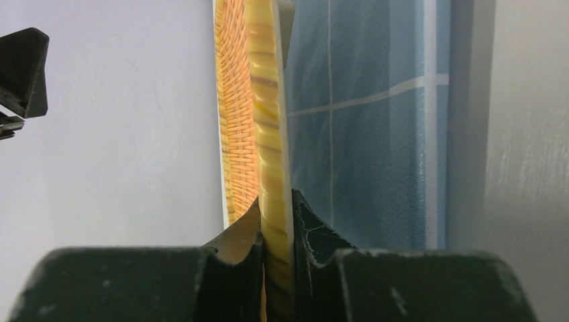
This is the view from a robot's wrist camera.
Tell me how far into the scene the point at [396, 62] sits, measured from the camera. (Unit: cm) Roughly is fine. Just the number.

10

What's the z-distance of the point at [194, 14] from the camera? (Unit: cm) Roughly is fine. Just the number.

71

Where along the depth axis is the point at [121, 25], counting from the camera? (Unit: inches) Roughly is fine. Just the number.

26

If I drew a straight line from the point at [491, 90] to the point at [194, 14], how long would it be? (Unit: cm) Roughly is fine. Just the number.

77

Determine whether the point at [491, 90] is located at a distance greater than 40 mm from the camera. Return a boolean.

True

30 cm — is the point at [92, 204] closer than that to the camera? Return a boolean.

False

